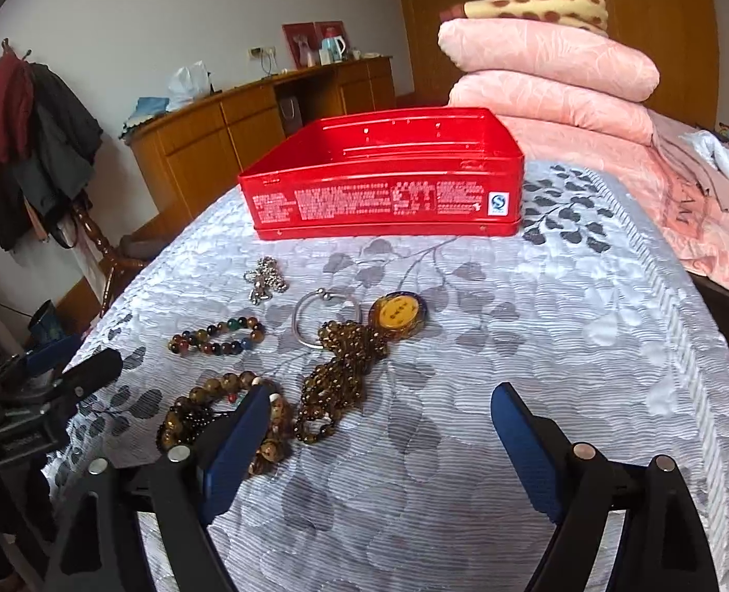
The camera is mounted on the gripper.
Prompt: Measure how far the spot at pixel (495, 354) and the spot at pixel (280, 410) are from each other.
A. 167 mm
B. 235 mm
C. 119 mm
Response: C

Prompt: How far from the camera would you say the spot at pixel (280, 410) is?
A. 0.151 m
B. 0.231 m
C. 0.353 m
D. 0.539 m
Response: A

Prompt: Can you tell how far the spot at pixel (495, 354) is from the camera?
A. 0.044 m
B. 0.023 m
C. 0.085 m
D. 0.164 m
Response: D

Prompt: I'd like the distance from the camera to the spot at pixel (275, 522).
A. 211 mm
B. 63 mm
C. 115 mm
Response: C

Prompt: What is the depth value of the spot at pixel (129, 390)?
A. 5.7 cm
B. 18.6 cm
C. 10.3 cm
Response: B

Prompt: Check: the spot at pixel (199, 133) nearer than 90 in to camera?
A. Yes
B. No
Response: A

